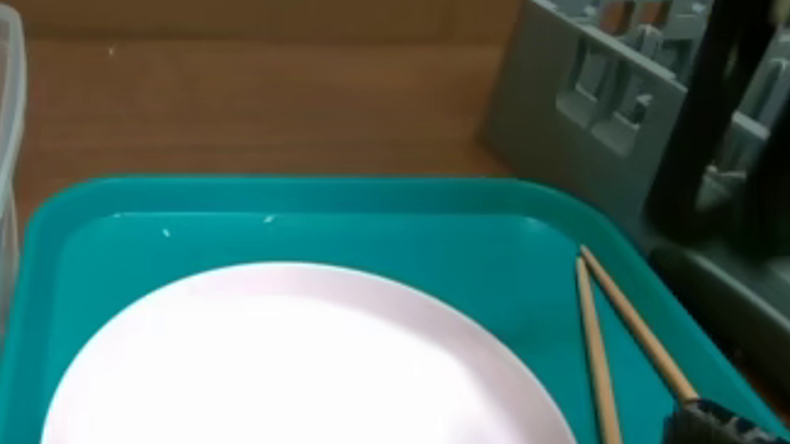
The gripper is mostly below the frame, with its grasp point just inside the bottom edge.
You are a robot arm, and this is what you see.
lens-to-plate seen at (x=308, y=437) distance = 11.5 inches.
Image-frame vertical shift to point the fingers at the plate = Down.
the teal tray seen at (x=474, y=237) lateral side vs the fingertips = Right.
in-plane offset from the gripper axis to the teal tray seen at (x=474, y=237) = 3.9 inches to the right, 6.1 inches down.
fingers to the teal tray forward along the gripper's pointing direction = 11.4 inches.
